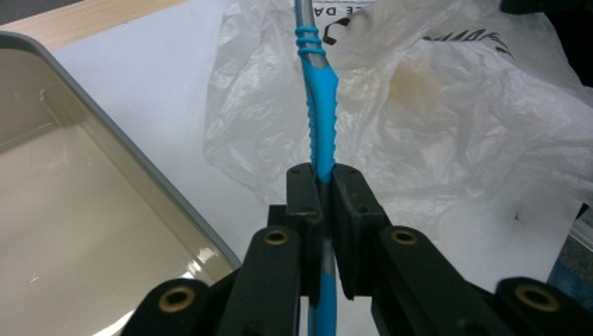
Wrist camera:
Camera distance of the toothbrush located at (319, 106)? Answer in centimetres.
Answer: 8.5 centimetres.
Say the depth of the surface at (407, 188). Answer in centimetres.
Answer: 29.5 centimetres.
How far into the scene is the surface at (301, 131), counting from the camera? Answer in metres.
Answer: 0.308 metres.
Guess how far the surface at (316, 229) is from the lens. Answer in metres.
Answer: 0.068 metres.
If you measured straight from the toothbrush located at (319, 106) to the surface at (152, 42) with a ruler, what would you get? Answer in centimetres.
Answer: 33.9 centimetres.
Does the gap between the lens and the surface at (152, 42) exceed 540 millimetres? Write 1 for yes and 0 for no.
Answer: 0
